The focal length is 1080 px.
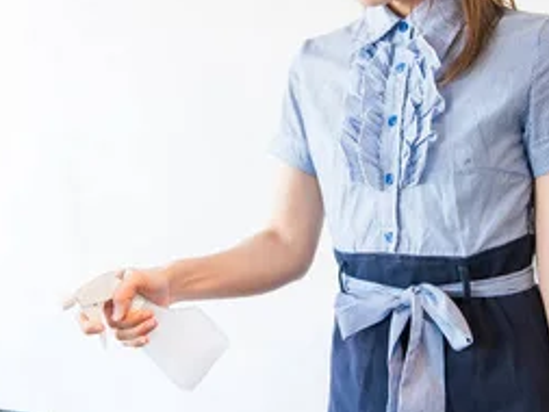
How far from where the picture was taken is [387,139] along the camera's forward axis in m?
1.24

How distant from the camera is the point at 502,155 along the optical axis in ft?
3.89

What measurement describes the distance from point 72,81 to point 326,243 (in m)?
0.82

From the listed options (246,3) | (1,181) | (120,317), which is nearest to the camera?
(120,317)

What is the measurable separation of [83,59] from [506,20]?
1.67 meters

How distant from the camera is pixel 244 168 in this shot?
8.13 feet

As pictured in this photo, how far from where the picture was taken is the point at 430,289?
118 centimetres

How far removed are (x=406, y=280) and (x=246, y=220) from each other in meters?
1.30

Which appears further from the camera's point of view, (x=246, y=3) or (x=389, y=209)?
(x=246, y=3)

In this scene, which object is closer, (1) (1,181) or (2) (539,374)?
(2) (539,374)

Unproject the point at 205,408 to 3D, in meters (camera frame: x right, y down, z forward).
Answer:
(-0.16, 0.48, 2.59)

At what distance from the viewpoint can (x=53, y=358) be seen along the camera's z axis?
2.86 metres

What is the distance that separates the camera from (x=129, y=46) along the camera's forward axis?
8.62 ft

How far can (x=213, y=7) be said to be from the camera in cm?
249

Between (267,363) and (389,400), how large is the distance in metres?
1.28

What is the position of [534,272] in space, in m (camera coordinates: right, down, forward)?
(0.31, 0.08, 1.30)

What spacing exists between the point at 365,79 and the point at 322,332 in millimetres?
1197

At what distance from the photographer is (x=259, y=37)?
7.95 ft

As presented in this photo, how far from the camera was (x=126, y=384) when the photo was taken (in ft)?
8.99

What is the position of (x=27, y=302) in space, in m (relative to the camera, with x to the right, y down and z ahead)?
(-0.64, 0.25, 2.89)

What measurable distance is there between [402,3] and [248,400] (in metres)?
1.44

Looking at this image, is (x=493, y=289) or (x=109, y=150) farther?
(x=109, y=150)

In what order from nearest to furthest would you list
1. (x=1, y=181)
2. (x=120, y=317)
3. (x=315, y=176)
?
(x=120, y=317) < (x=315, y=176) < (x=1, y=181)
